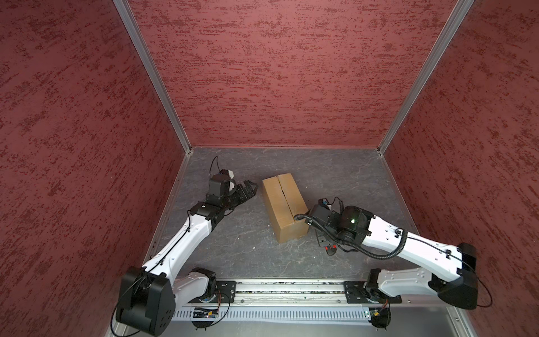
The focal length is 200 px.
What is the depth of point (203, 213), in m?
0.576
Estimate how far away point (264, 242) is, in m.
0.876
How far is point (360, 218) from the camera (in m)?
0.488
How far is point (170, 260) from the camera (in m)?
0.445
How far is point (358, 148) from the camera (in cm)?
125.1
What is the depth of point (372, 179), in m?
1.097
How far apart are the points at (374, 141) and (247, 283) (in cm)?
103.4
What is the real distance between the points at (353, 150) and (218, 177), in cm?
88.3
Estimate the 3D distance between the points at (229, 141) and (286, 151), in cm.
35.2
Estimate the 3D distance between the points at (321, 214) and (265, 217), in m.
0.456
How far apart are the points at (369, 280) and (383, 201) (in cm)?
44.6
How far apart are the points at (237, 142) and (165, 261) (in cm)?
87.6
